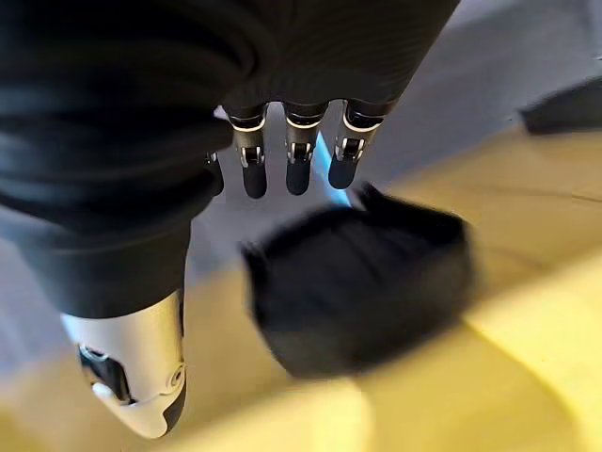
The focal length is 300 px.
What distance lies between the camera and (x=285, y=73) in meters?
0.069

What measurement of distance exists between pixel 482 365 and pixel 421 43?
0.477ft

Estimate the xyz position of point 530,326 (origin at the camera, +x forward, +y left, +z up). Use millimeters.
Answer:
(150, -123, -44)

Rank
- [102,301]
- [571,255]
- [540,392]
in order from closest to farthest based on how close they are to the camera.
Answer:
[102,301] → [540,392] → [571,255]

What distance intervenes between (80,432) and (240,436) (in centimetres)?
12.6

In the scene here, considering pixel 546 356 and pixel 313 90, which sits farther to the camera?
pixel 546 356

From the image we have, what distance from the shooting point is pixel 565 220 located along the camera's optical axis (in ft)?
0.683

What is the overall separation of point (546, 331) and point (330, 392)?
11.1 cm

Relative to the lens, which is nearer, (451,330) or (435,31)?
(435,31)

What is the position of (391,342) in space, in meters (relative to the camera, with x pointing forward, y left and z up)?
(0.153, -0.054, -0.053)

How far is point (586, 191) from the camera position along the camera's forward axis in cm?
22.6

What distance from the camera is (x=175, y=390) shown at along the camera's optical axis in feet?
0.286

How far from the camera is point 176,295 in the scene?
7.3cm

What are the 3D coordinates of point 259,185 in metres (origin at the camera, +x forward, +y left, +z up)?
(0.170, 0.016, 0.032)

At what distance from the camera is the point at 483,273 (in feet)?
0.632

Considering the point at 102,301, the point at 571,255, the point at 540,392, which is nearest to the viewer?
the point at 102,301

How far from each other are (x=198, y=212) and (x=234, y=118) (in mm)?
85

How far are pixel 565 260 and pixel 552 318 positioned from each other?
52mm

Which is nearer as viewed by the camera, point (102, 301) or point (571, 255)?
point (102, 301)

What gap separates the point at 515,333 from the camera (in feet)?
0.492

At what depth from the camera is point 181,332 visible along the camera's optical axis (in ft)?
0.273

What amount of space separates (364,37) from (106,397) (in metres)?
0.105

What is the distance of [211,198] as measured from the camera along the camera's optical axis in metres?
0.064
